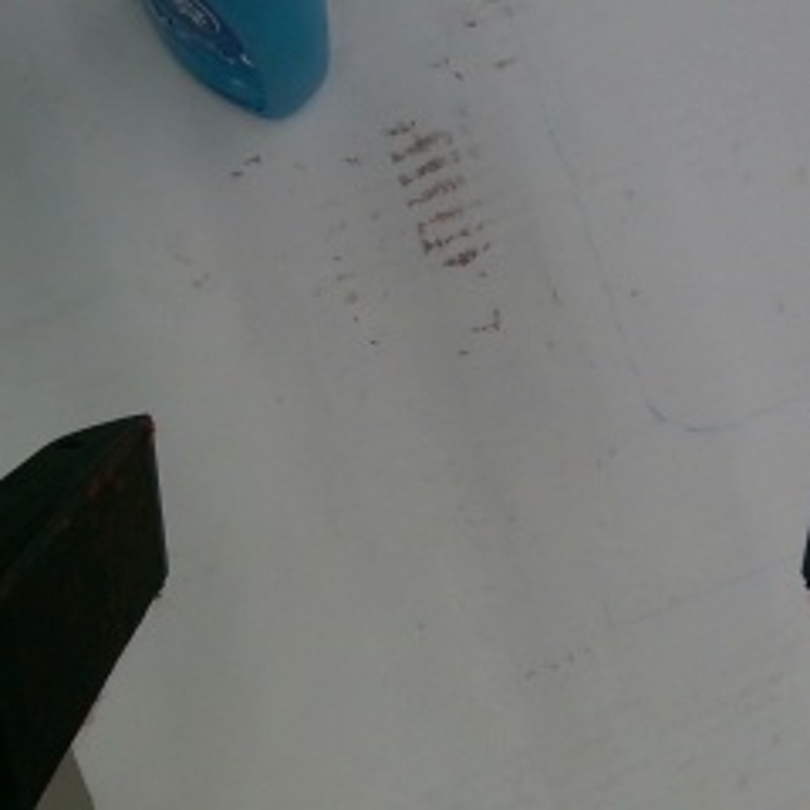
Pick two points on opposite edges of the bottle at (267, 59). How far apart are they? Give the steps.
True span ≈ 6.6 cm
Edge pixels: (177, 59), (325, 59)
Apparent span = 325 − 177 = 148 px
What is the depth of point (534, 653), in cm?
34.8
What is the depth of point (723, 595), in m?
0.357
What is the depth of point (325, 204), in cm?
34.4
